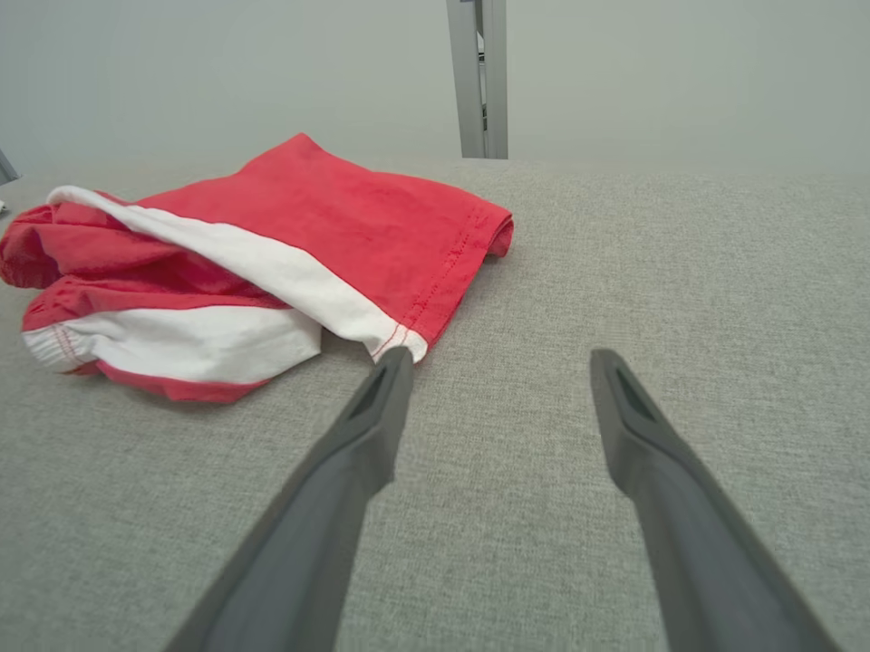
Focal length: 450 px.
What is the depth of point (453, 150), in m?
0.710
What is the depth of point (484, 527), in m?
0.154
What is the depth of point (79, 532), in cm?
16.4
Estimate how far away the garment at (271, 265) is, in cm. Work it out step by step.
Actual size ≈ 23.2 cm
Opposite edges: (23, 319), (510, 215)
Size in pixels = √((510 - 23)² + (319 - 215)²) = 498 px
Depth = focal length · actual size / size in pixels = 450 · 23.2 / 498 = 21.0 cm
